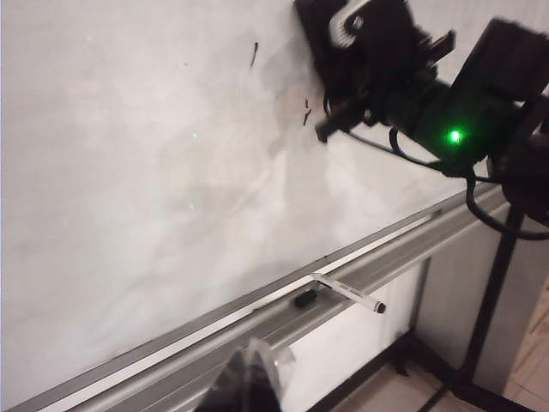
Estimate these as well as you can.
| closest to fingertips between the whiteboard at column 129, row 172 and the black eraser at column 313, row 26 | whiteboard |
| finger-to-silver ledge at column 257, row 322 gap (m) | 0.450 |
